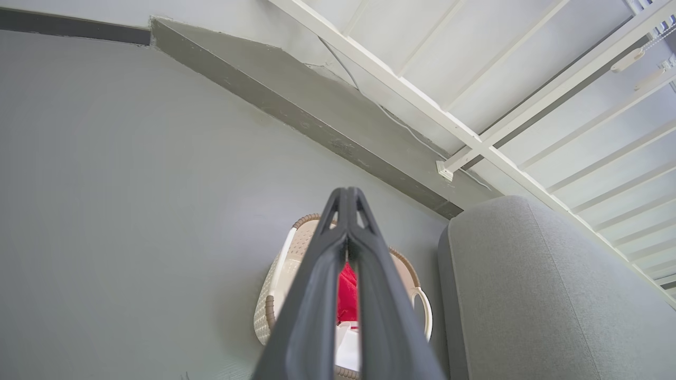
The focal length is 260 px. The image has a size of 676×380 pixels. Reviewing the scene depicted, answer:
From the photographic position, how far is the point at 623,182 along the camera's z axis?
36.46 inches

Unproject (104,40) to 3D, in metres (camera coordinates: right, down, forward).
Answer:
(-0.563, -0.343, 0.593)

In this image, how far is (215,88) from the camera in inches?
27.69

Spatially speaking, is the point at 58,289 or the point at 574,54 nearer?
the point at 58,289

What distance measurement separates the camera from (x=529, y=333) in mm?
437

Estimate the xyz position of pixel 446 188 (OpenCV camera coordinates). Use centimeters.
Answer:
(40.2, 2.5, 94.6)

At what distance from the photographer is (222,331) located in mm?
413

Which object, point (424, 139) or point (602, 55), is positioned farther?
point (424, 139)

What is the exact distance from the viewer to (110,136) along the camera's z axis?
0.484 meters

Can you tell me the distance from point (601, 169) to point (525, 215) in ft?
2.097

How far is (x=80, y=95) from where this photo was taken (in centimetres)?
49.3

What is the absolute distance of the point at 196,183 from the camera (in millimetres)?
527

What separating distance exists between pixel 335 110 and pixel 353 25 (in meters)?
0.246

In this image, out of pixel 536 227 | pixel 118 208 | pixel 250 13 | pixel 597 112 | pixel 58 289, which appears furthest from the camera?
pixel 597 112

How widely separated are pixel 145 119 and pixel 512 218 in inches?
33.43

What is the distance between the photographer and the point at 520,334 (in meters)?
0.448

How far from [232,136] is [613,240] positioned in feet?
5.226

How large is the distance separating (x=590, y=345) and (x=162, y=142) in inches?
33.90

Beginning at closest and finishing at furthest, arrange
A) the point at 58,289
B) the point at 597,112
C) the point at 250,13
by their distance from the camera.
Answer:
the point at 58,289 → the point at 250,13 → the point at 597,112

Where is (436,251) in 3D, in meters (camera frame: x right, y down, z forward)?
(0.319, 0.224, 0.824)

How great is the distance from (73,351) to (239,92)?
634mm

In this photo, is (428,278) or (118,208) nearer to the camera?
(118,208)

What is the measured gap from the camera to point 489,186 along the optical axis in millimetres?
1210
